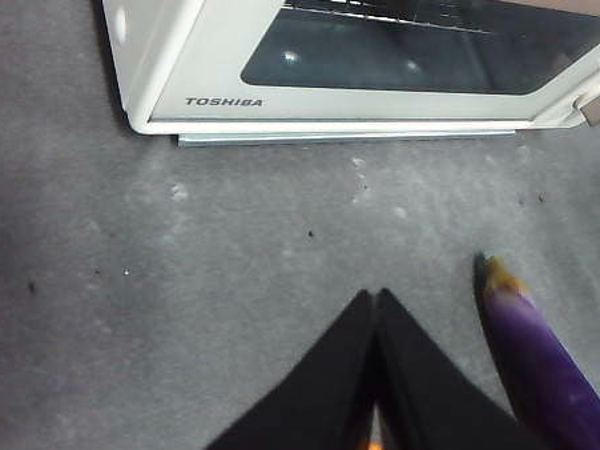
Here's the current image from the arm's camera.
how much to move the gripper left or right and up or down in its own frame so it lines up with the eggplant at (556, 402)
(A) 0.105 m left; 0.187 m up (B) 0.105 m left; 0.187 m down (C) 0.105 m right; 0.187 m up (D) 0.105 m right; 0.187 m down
D

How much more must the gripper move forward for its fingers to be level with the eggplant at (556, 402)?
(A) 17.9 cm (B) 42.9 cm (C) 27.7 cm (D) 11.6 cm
A

